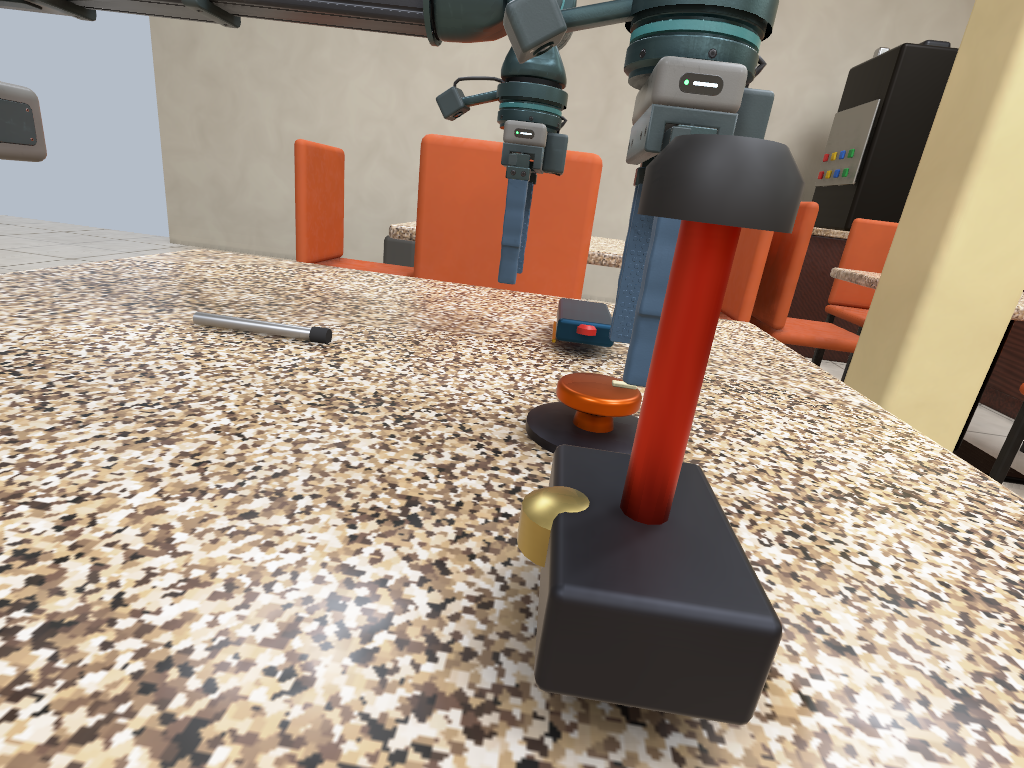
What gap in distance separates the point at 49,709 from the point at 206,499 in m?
0.105

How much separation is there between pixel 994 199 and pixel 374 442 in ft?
5.901

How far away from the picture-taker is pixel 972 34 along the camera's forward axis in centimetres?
144.6

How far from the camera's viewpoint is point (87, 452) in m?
0.267

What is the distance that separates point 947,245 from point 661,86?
1.661 metres

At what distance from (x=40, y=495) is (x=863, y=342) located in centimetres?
203.5

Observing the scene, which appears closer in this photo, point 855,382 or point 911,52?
point 855,382

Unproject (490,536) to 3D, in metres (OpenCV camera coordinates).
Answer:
(-0.010, 0.069, 0.241)

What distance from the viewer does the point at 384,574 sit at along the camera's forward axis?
21.0cm

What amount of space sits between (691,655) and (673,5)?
0.853 ft

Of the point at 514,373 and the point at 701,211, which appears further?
the point at 514,373

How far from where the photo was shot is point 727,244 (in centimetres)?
13.9

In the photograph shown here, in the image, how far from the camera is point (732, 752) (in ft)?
0.514

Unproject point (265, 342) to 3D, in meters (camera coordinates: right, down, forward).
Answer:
(-0.216, -0.036, 0.467)

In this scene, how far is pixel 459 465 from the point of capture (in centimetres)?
30.0

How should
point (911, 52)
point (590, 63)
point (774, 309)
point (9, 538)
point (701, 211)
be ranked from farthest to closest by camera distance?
point (590, 63) → point (911, 52) → point (774, 309) → point (9, 538) → point (701, 211)

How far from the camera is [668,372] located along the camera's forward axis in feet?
0.498

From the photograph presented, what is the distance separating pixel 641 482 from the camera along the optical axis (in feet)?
0.539

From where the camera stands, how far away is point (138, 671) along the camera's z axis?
158mm

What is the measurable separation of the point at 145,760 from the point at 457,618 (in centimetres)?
9.4

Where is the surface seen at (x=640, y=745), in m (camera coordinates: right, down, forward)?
(0.037, 0.105, 0.155)

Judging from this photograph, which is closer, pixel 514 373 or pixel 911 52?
pixel 514 373

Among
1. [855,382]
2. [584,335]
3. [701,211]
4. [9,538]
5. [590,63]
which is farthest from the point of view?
[590,63]
